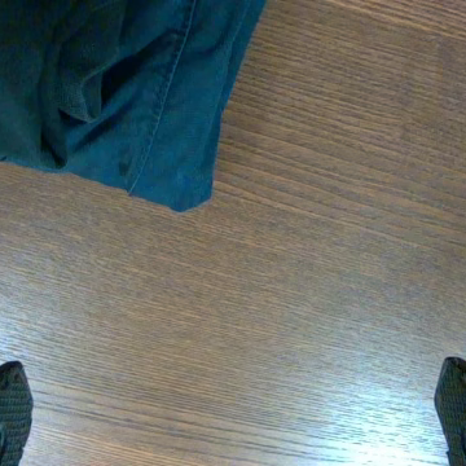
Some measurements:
Operator: What horizontal-and-vertical displacement aligns the gripper with the dark blue cloth at (75, 86)? In millimetres, please.
Robot: 58 mm to the left, 53 mm up.
Operator: The dark blue cloth at (75, 86) is how far from the camera? In millimetres, please.
Robot: 153 mm.
